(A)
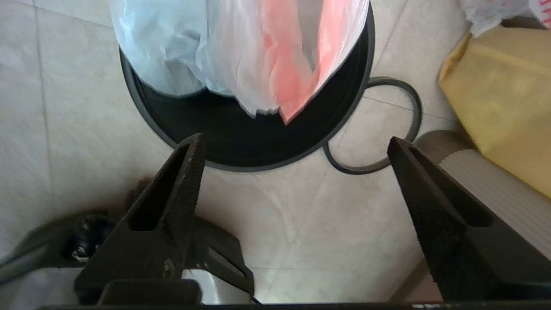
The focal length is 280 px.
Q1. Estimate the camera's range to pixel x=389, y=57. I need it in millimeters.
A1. 576

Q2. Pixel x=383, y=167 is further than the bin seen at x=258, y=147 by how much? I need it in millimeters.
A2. 388

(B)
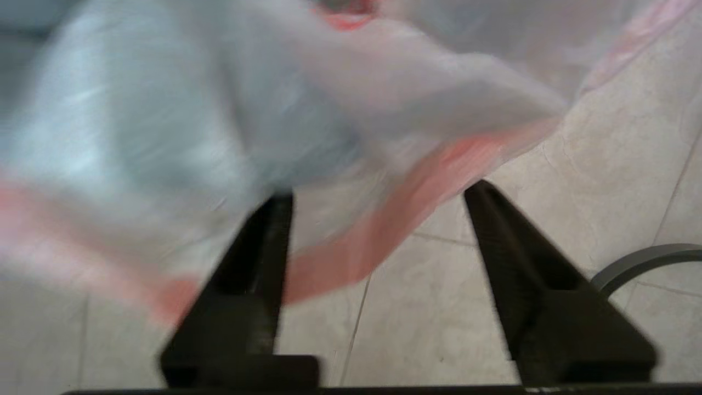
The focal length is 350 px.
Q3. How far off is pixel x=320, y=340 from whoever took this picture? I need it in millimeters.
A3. 403

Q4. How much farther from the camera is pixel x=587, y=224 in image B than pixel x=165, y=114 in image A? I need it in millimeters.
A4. 70

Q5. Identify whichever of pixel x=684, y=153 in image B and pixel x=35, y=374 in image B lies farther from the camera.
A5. pixel x=35, y=374 in image B

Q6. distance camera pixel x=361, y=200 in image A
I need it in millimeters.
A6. 809

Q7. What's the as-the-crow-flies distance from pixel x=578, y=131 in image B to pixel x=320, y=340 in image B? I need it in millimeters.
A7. 355

